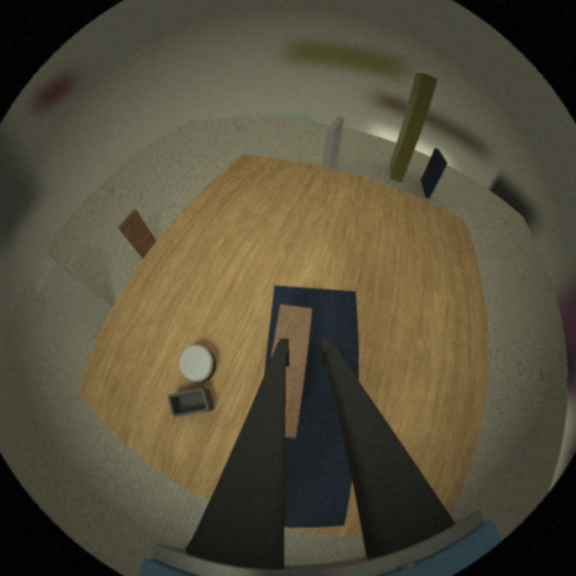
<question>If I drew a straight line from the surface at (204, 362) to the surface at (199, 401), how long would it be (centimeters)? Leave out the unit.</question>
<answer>9.6</answer>
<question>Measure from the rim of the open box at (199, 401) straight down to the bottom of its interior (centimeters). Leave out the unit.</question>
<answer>3.1</answer>
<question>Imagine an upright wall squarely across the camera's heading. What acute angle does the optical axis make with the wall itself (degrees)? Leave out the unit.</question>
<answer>29</answer>
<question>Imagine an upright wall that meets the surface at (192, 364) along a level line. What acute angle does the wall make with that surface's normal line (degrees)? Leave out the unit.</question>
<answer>0</answer>
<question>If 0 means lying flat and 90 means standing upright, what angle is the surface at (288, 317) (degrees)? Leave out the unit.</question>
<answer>0</answer>
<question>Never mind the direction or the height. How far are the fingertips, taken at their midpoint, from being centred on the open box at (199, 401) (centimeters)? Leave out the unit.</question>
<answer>23.3</answer>
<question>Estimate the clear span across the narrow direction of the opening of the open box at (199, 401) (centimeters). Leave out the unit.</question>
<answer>4.0</answer>
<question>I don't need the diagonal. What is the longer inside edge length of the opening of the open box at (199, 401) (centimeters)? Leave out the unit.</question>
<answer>8.1</answer>
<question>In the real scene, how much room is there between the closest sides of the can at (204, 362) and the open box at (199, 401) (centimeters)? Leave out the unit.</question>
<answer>1.5</answer>
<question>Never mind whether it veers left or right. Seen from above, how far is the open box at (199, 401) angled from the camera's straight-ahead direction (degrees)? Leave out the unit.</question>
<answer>70</answer>
